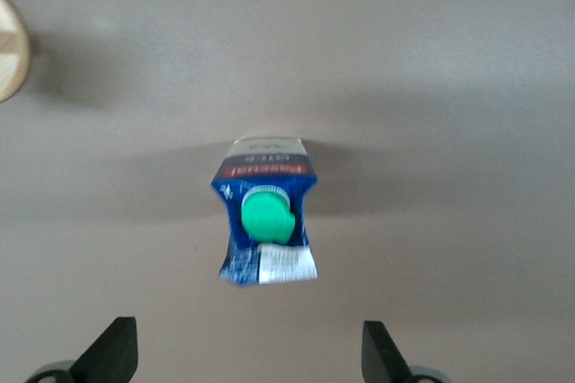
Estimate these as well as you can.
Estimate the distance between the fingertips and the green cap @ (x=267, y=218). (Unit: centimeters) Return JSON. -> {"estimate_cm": 8.7}
